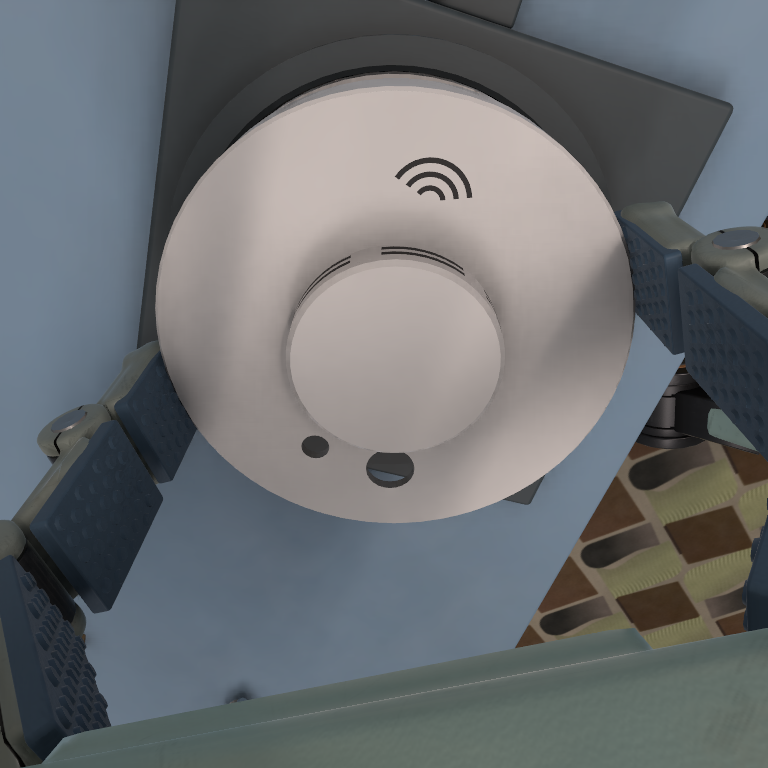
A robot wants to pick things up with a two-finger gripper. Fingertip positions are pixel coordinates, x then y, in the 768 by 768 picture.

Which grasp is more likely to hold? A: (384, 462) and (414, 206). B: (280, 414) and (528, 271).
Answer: A

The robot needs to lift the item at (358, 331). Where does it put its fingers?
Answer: [[325, 217], [455, 453]]

